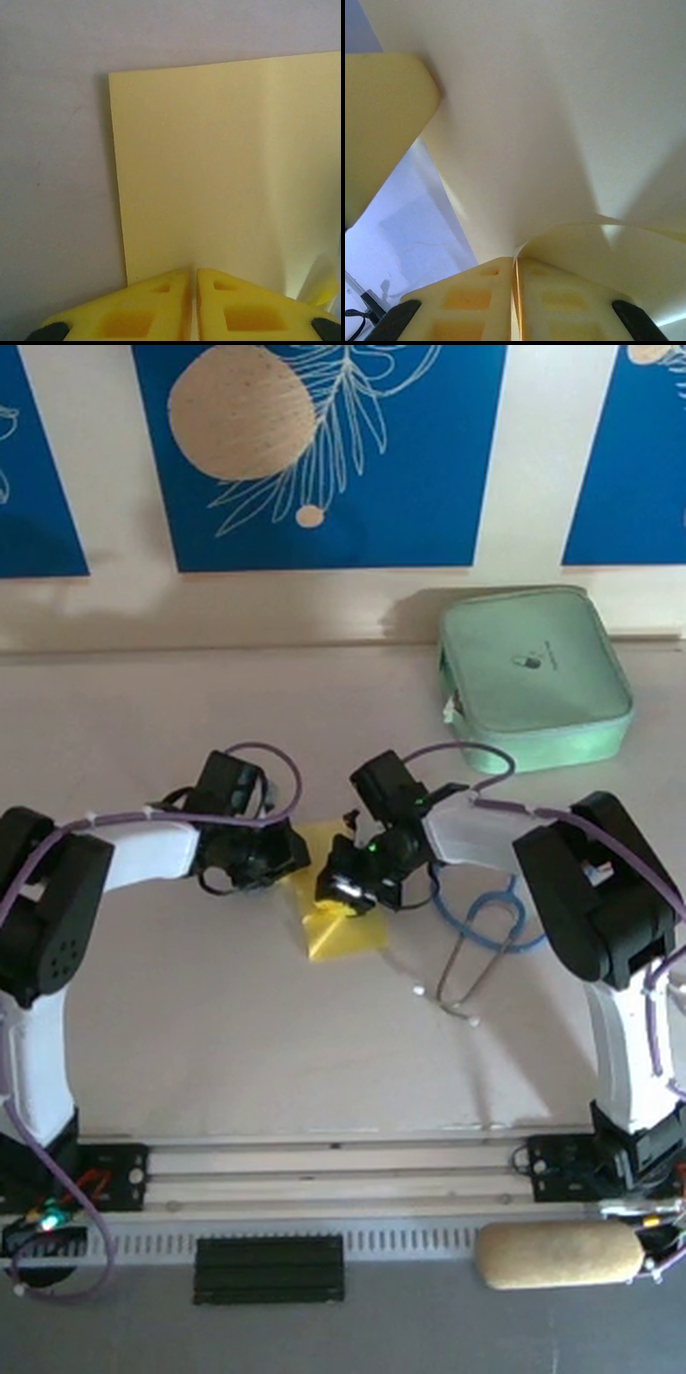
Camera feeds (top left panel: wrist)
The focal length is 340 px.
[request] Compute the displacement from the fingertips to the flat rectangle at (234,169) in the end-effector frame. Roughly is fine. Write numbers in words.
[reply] right by one inch, up by one inch and forward by one inch
